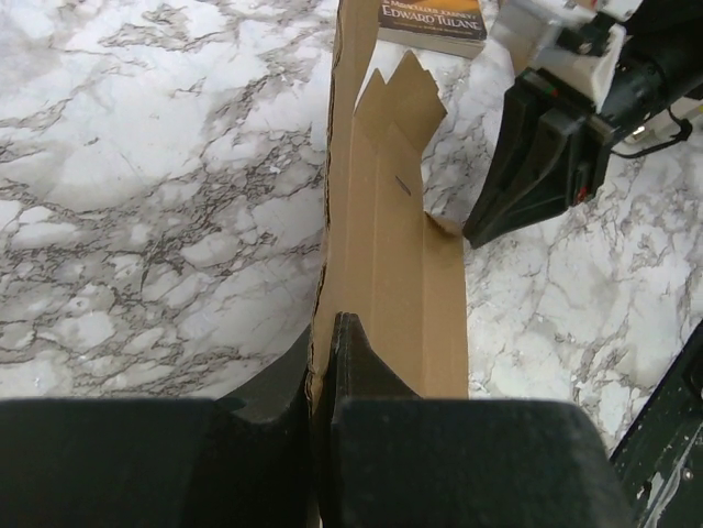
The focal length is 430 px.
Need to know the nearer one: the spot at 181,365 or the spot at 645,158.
The spot at 181,365 is nearer.
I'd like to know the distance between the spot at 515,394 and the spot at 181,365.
The distance is about 11.3 inches.
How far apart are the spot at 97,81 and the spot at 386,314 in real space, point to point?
Straight line: 10.4 inches.
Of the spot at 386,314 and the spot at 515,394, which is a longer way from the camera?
That's the spot at 515,394.
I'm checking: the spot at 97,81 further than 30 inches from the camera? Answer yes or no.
No.
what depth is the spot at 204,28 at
The depth is 13.7 inches.
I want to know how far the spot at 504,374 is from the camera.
I'd estimate 15.4 inches.
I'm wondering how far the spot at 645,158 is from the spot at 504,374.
I'd say 15.1 inches.
